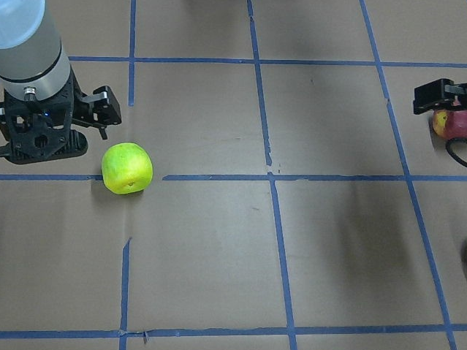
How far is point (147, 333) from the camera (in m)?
0.735
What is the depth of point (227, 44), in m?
0.996
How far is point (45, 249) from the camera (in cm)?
78.8
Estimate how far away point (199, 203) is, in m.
0.835
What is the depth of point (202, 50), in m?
0.992
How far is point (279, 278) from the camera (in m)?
0.781
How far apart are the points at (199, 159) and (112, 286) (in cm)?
24.9
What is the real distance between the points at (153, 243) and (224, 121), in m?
0.251
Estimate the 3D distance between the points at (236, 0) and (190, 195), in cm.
43.5
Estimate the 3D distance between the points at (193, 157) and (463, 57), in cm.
58.6
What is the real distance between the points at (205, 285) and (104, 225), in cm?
18.1
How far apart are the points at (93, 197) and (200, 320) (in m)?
0.251
